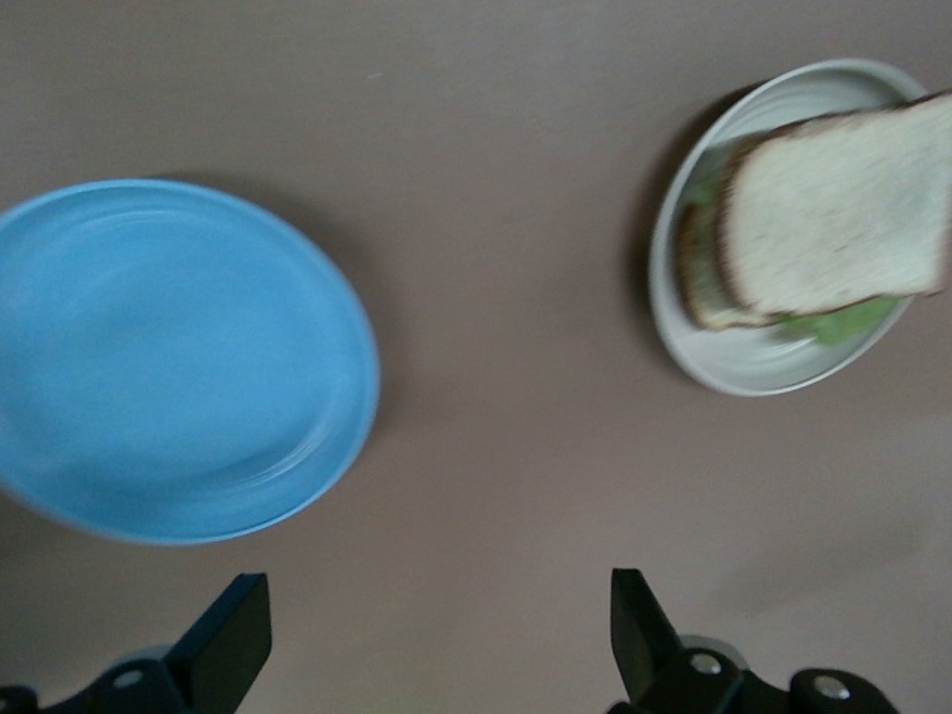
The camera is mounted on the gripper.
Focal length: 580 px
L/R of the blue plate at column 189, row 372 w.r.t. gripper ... Left
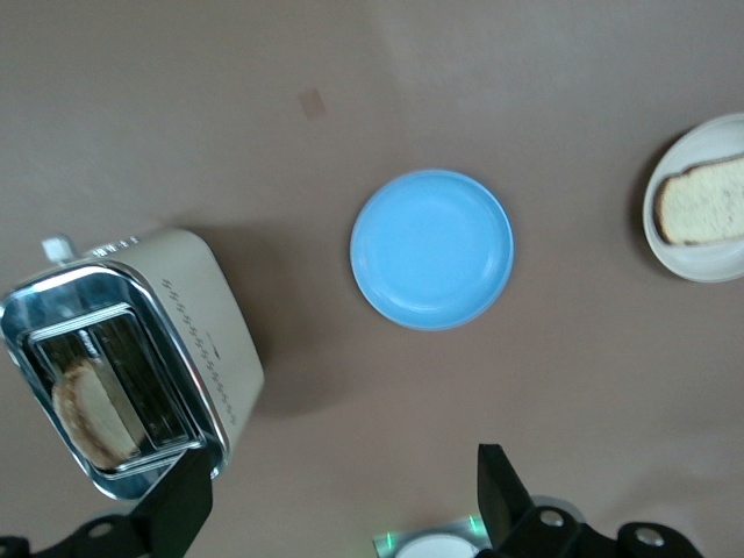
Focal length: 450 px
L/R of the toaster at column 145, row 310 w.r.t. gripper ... Left
